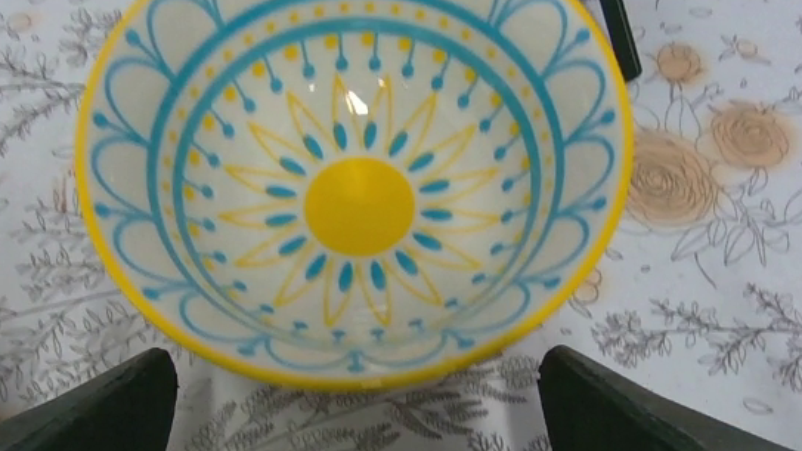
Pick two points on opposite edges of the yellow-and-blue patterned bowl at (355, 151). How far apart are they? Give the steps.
Real span ≈ 12.7 cm
Edge pixels: (77, 155), (629, 155)
Span in the image = 629 − 77 = 552 px
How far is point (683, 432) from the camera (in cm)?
9.2
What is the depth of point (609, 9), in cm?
23.3
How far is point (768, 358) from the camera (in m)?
0.20
